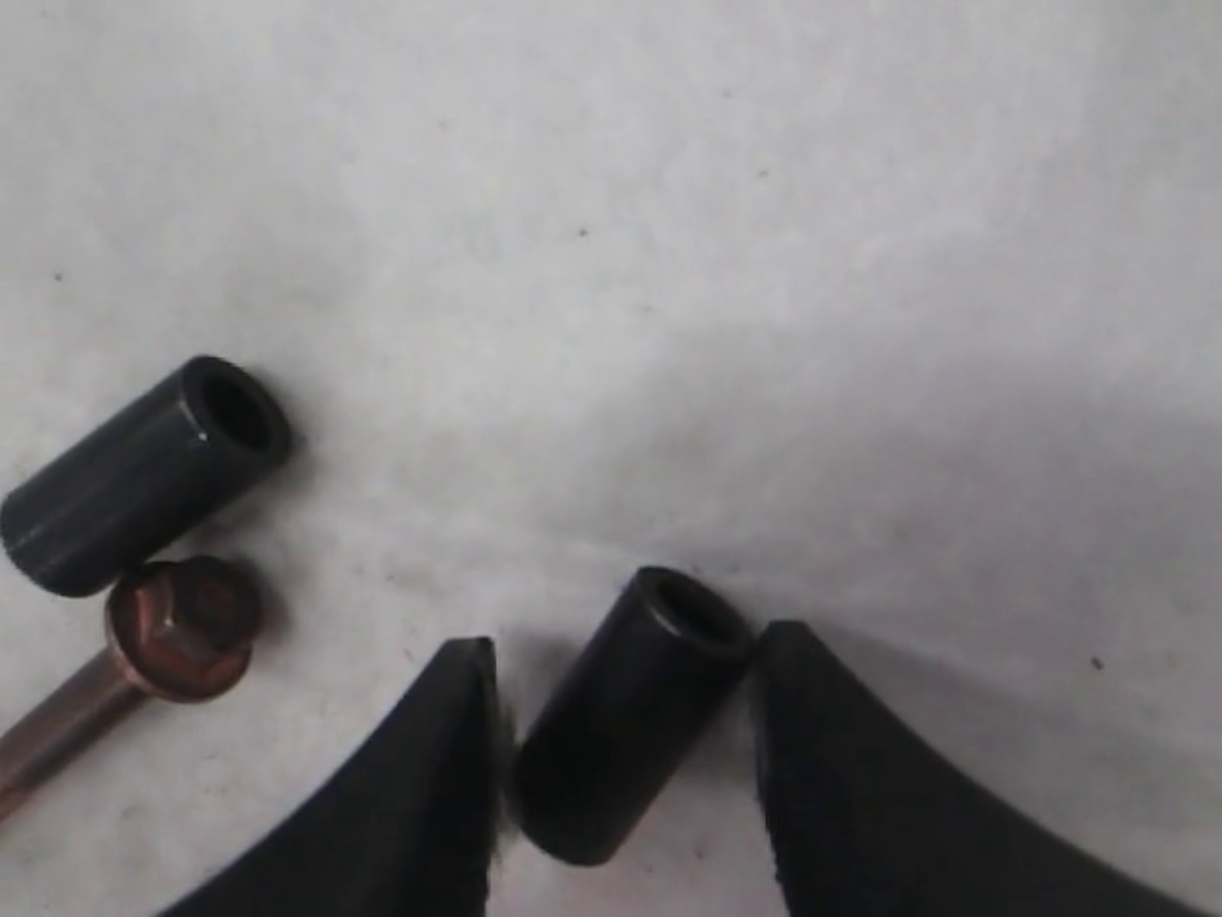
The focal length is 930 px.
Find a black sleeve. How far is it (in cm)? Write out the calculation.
Pixel: (623, 719)
Opposite edges: (539, 847), (712, 591)
Span in pixels = √((712 − 539)² + (847 − 591)²) = 309 px
Physical span ≈ 3.7 cm
Distance from the camera = focal length × physical span / span in pixels = 930 × 3.7 / 309 = 11.1 cm
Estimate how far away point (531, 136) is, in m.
0.115
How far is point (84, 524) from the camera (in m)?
0.114
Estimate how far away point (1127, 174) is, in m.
0.105
